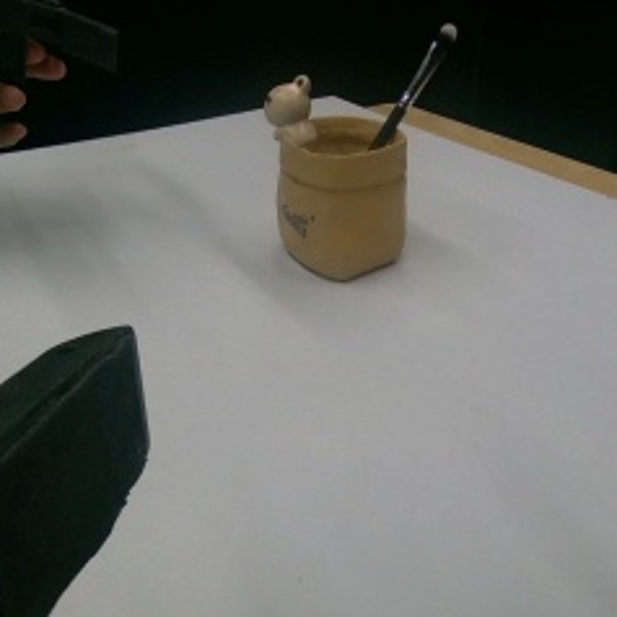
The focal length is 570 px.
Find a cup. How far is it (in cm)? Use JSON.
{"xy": [343, 180], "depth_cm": 30.3}
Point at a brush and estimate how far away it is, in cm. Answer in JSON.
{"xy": [447, 37], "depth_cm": 31.7}
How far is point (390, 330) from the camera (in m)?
0.30
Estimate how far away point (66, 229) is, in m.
0.39
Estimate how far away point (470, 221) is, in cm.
40.8
